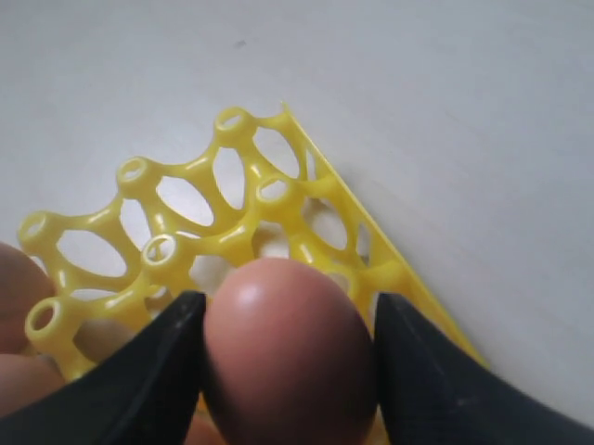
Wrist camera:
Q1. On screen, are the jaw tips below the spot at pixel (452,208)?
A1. yes

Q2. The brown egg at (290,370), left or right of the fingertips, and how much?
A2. left: 1 mm

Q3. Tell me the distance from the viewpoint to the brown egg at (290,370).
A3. roughly 95 mm

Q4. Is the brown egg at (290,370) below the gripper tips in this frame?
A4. yes

